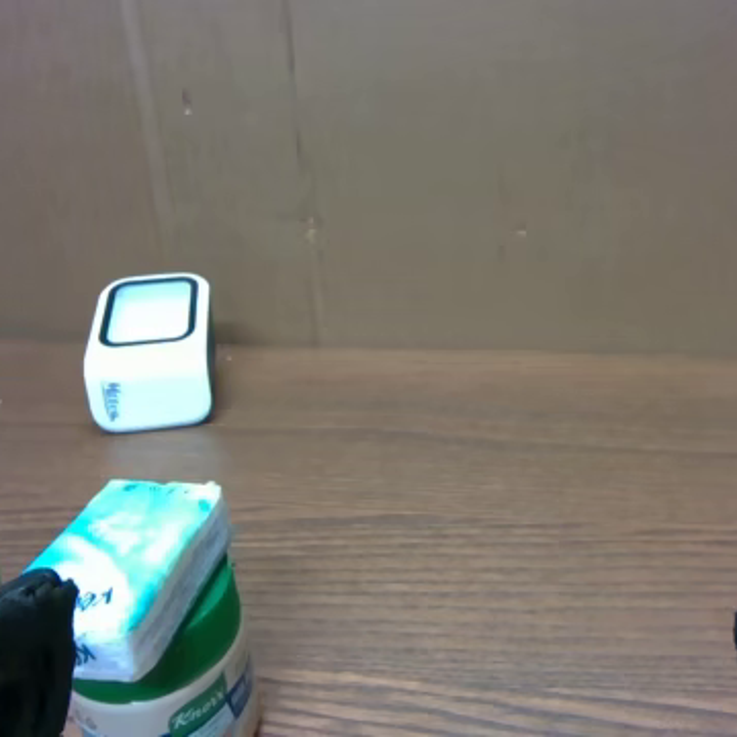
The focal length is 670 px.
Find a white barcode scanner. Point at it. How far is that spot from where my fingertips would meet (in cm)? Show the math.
Where the fingertips would meet: pixel (420, 609), depth ≈ 9.5 cm
White barcode scanner: pixel (148, 365), depth ≈ 49.1 cm
Forward = object depth − fingertip depth = 49.1 − 9.5 = 39.6 cm
Right of the fingertips ≈ -20.3 cm
Down from the fingertips ≈ -3.5 cm
Distance = √(forward² + right² + down²) = √(39.6² + (-20.3)² + (-3.5)²) = 44.6 cm
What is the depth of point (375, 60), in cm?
53.8
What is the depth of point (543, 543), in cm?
38.3
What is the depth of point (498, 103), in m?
0.54
